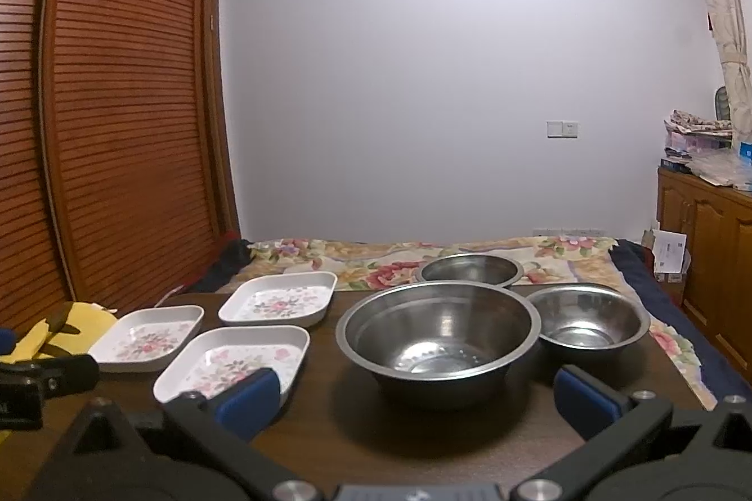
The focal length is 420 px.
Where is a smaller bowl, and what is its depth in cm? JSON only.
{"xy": [494, 270], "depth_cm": 53.5}
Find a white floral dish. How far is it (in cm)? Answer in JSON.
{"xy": [297, 298], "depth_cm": 54.5}
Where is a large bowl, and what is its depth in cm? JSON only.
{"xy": [438, 344], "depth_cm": 41.3}
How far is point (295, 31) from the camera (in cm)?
202.0
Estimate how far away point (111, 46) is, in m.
0.790
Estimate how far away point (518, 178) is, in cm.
220.9
